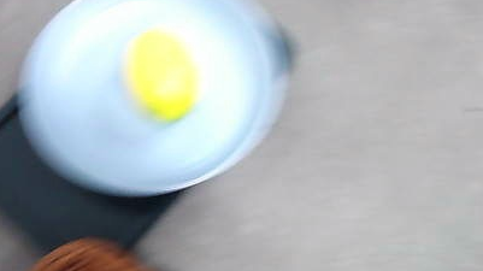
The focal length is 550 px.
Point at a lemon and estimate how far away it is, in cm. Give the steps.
Position in the image: (162, 74)
Opposite edges: (141, 33), (183, 117)
Span in pixels = √((183 - 141)² + (117 - 33)²) = 94 px
Actual span ≈ 7.2 cm
Depth = focal length · actual span / span in pixels = 550 · 7.2 / 94 = 42.1 cm
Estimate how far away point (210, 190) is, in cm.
43.6
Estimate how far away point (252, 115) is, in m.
0.443
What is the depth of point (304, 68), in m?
0.467
